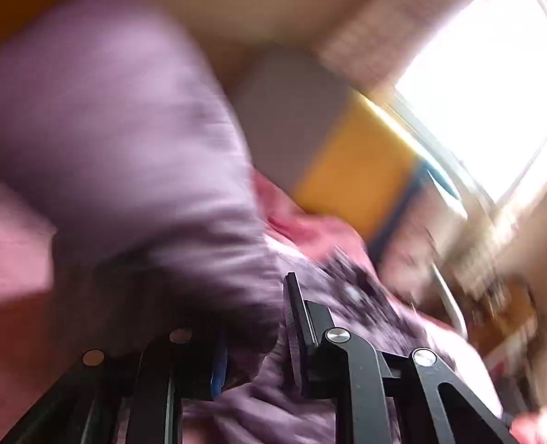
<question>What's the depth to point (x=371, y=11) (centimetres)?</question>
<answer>90.5 cm</answer>
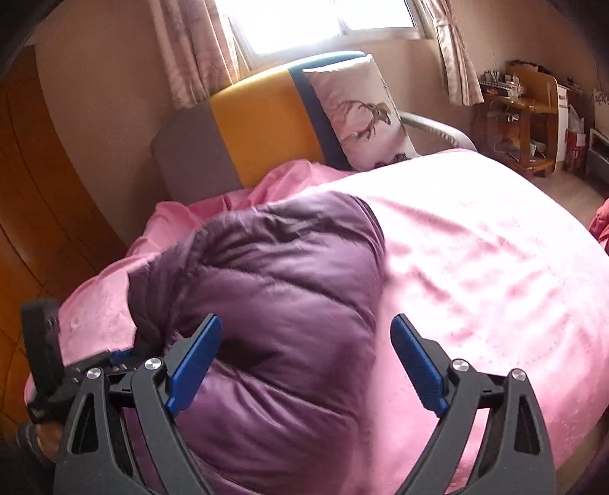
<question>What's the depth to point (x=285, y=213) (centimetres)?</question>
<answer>20.6 cm</answer>
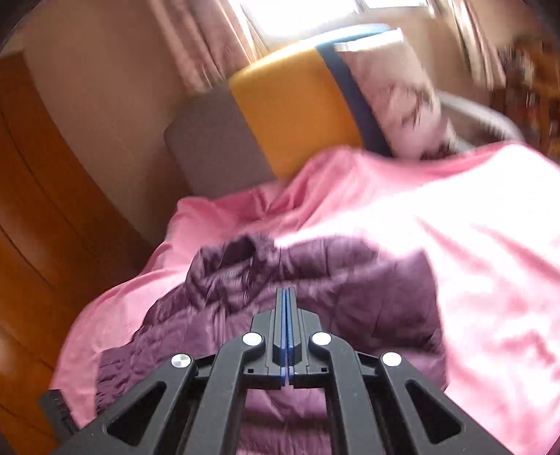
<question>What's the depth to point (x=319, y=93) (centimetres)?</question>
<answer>75.4 cm</answer>
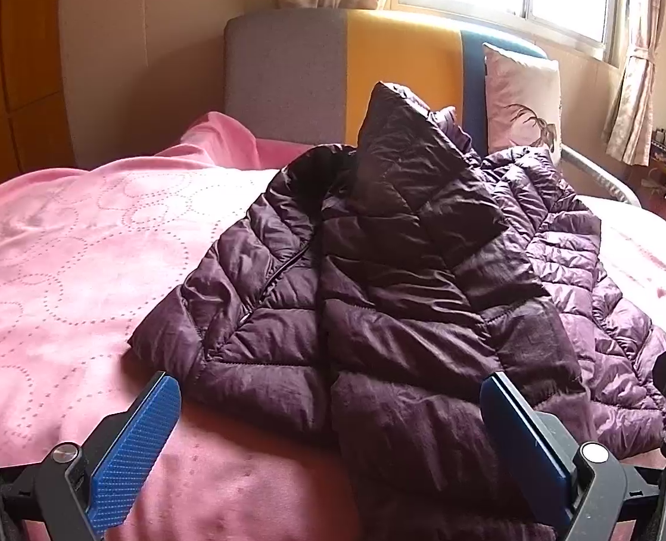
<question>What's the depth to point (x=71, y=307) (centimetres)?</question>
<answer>27.2 cm</answer>
